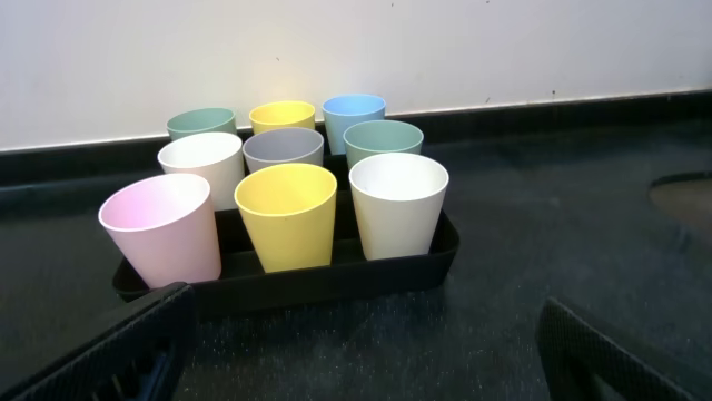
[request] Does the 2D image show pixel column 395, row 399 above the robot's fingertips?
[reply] No.
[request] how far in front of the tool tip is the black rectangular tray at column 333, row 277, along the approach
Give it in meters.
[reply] 0.139 meters ahead.
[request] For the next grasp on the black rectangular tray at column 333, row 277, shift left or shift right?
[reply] It's left for the black rectangular tray at column 333, row 277.
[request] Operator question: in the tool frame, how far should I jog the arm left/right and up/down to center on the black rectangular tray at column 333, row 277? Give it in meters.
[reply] The gripper should go 0.020 meters to the left and 0.093 meters down.
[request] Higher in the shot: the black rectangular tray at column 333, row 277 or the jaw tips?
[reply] The black rectangular tray at column 333, row 277 is higher in the shot.
